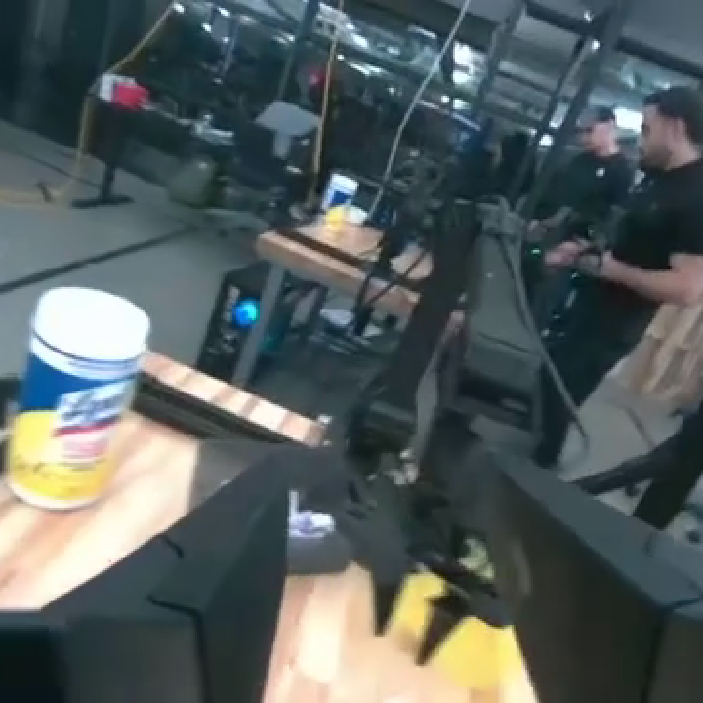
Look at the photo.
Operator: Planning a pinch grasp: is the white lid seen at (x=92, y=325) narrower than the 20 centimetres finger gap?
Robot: Yes.
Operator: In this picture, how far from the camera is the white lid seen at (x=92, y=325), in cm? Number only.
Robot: 60.6
